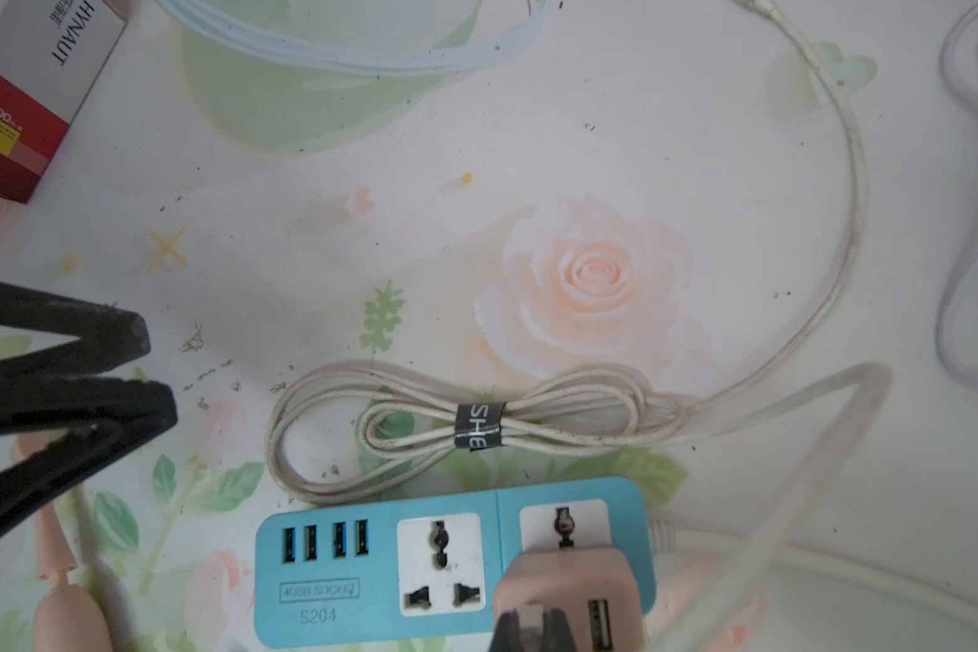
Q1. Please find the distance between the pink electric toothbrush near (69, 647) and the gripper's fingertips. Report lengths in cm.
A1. Approximately 23.2 cm.

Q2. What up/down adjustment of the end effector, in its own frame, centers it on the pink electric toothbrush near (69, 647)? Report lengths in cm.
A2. Down: 9.1 cm.

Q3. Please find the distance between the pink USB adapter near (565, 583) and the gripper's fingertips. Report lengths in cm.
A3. Approximately 2.1 cm.

